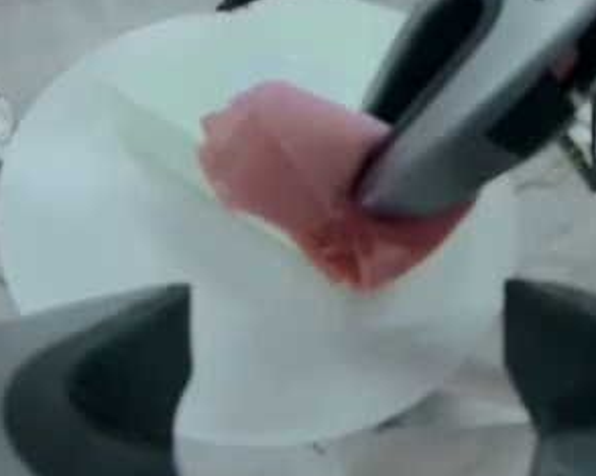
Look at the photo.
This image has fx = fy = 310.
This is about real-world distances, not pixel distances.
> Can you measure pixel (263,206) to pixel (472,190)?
78 mm.
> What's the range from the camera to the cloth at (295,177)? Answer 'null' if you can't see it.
108 mm.
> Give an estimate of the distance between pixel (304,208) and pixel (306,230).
11 mm.
